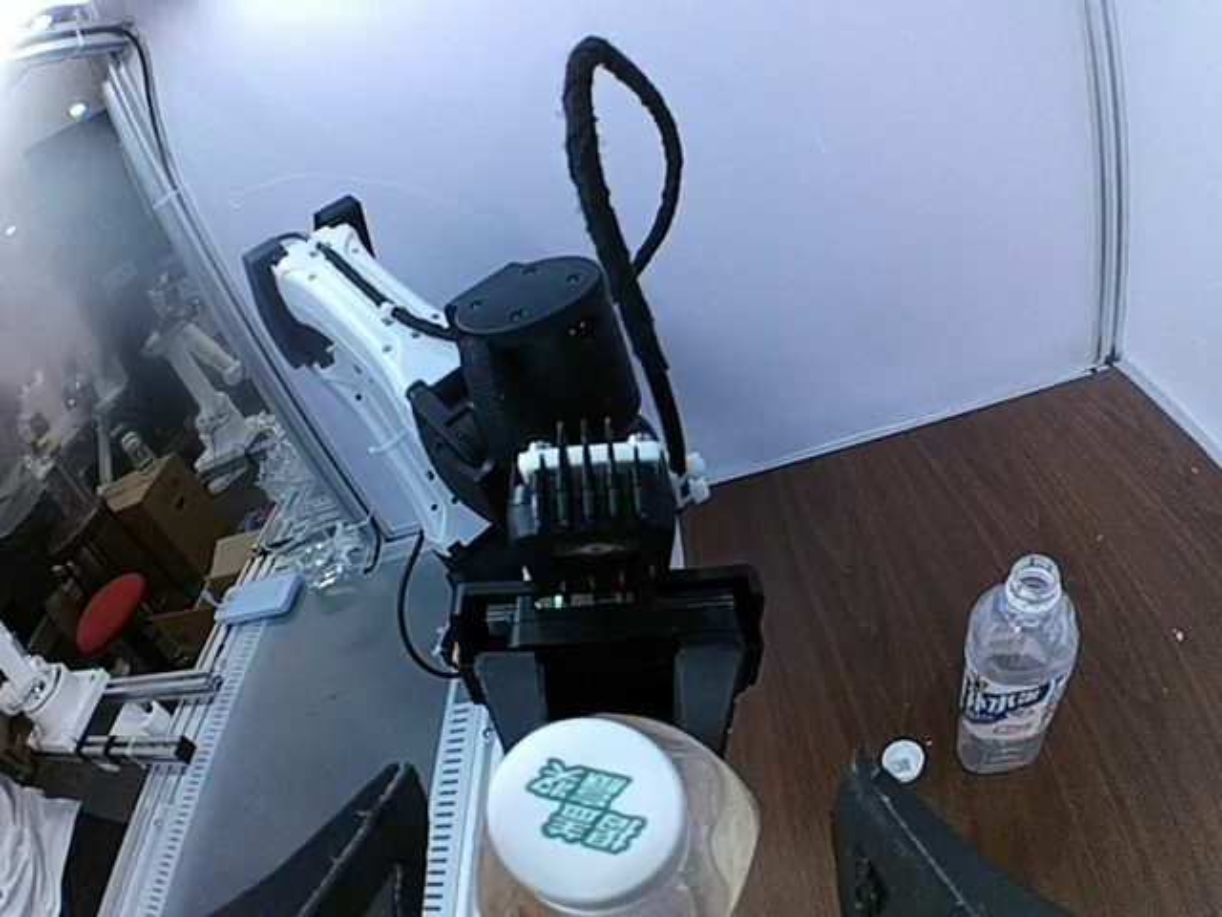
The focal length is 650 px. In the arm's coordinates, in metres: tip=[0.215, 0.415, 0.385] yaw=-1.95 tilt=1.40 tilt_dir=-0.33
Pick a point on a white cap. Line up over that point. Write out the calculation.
White cap: at (587, 810)
Going straight down, the gripper lands at: (631, 801)
Offset right in the image ≈ -0.004 m
Offset up in the image ≈ -0.006 m
Image right, in the arm's axes = (cos(yaw), sin(yaw)) = (cos(-1.95), sin(-1.95)) = (-0.370, -0.929)
Image up, in the arm's axes = (-sin(yaw), cos(yaw)) = (0.929, -0.370)
Move = offset right × image right + offset up × image up = -0.004 × (-0.370, -0.929) + (-0.006) × (0.929, -0.370) = (-0.004, 0.006) m
New position = tip + move = (0.215, 0.415) + (-0.004, 0.006) = (0.211, 0.421) m
Distance to move = √((-0.004)² + 0.006²) = 0.007 m
Lined up already (within 0.02 m)? 0.007 < 0.02, so yes
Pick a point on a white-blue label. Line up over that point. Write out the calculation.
White-blue label: at (999, 711)
Going straight down, the gripper lands at: (631, 801)
Offset right in the image ≈ 0.150 m
Offset up in the image ≈ 0.131 m
Image right, in the arm's axes = (cos(yaw), sin(yaw)) = (cos(-1.95), sin(-1.95)) = (-0.370, -0.929)
Image up, in the arm's axes = (-sin(yaw), cos(yaw)) = (0.929, -0.370)
Move = offset right × image right + offset up × image up = 0.150 × (-0.370, -0.929) + 0.131 × (0.929, -0.370) = (0.066, -0.188) m
New position = tip + move = (0.215, 0.415) + (0.066, -0.188) = (0.281, 0.227) m
Distance to move = √(0.066² + (-0.188)²) = 0.199 m
Lined up already (within 0.02 m)? 0.199 ≥ 0.02, so no
